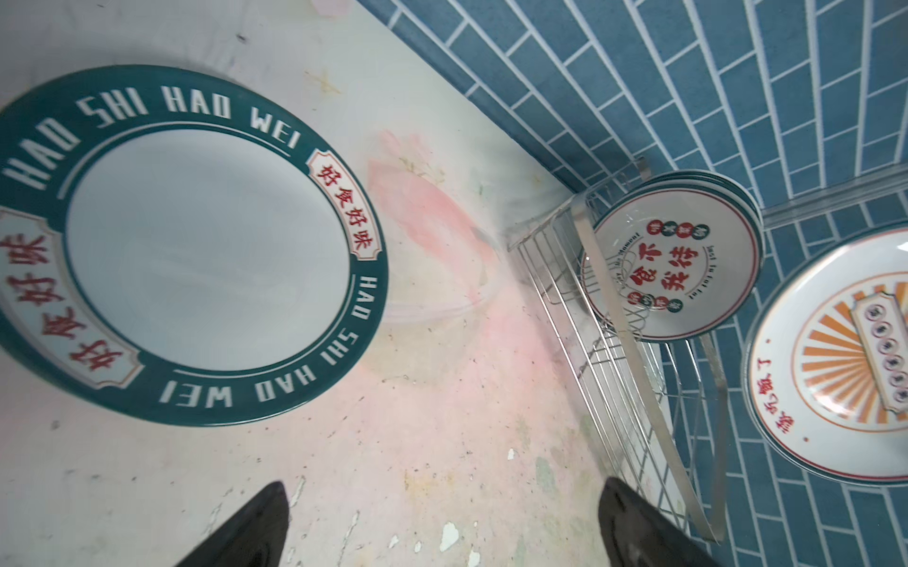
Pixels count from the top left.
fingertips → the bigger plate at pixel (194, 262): 0.186 m.
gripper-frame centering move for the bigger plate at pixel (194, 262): 0.141 m left / 0.028 m up.
